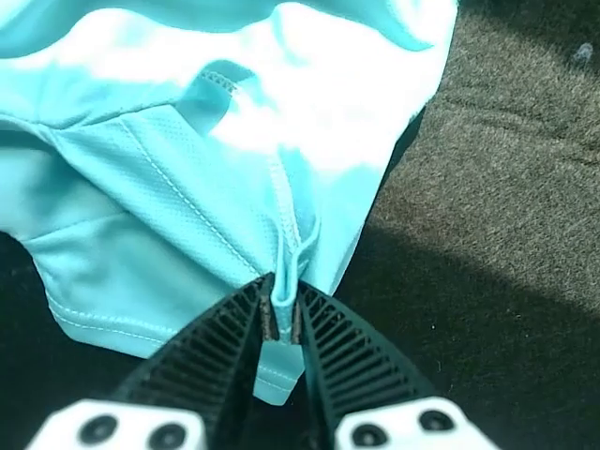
**Question:** Determine whether the surface at column 89, row 357 is located at a distance greater than 0.1 m from the camera. Reply YES or NO.
**Answer:** YES

**Question:** How far into the scene is the shirt located at column 234, row 112, counting from the camera (meters)?
**Answer:** 0.170 m

**Question:** What is the depth value of the surface at column 546, row 172 (meters)?
**Answer:** 0.194 m

**Question:** Looking at this photo, what's the depth of the surface at column 19, row 330 (meters)?
**Answer:** 0.196 m

